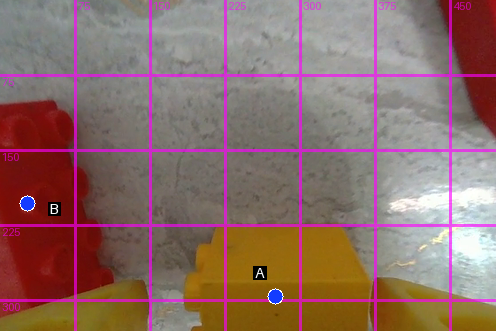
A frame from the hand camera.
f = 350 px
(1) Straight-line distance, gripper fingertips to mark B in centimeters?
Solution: 6.1
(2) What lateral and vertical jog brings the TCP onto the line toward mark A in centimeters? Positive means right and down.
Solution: [0.4, -1.3]
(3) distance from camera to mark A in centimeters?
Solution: 7.6
